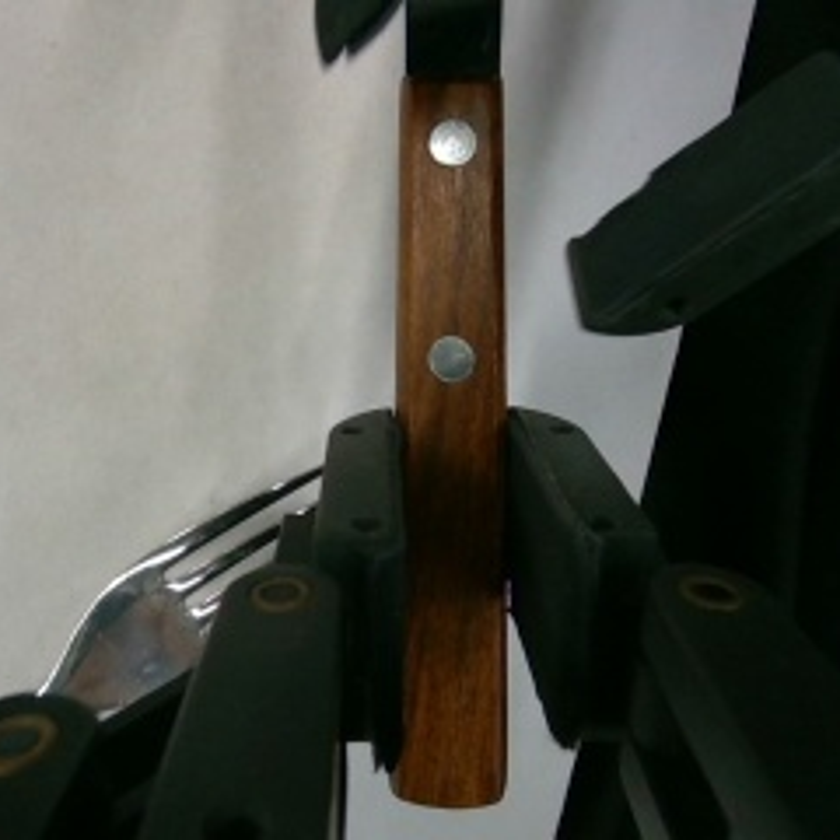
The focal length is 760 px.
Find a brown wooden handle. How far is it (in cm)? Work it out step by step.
Location: (453, 411)
Opposite edges: (407, 444), (502, 444)
Span in pixels = 502 - 407 = 95 px
Physical span ~ 1.1 cm
Depth = focal length * physical span / span in pixels = 760 * 1.1 / 95 = 8.8 cm
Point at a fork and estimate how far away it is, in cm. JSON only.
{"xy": [134, 649], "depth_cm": 13.9}
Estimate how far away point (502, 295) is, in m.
0.09
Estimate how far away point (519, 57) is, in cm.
15.9
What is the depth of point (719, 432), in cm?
20.9
